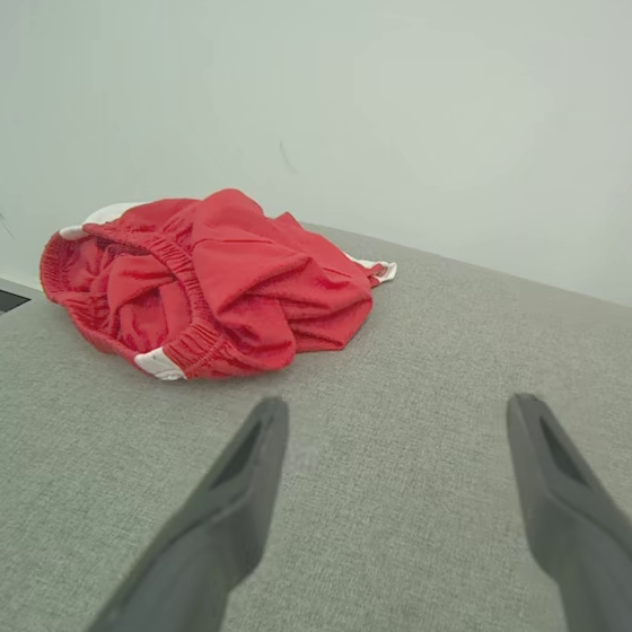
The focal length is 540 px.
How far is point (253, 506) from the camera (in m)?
0.084
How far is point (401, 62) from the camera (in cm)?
58.4
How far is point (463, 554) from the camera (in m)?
0.227
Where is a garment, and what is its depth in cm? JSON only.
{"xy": [196, 284], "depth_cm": 30.5}
